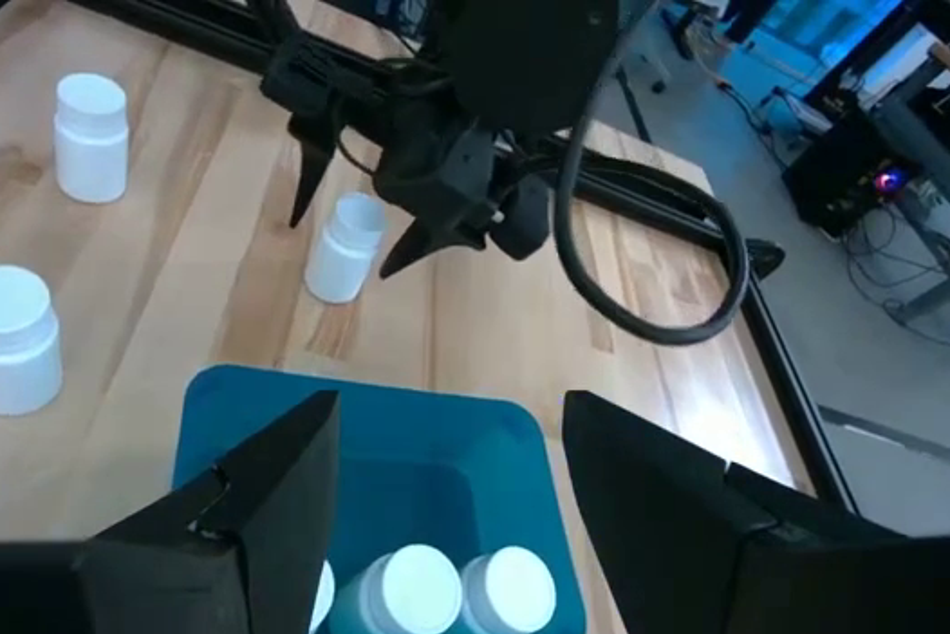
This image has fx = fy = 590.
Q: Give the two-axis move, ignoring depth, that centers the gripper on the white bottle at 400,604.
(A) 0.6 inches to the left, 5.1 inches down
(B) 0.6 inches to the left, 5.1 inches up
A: (A)
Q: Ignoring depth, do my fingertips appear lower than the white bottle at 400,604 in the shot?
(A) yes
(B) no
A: (B)
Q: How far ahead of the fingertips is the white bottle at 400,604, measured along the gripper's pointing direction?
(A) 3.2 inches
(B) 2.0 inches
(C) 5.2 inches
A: (A)
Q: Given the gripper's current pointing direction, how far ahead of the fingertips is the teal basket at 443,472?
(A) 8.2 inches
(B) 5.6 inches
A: (A)
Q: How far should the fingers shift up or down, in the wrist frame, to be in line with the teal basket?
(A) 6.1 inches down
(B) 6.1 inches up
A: (A)
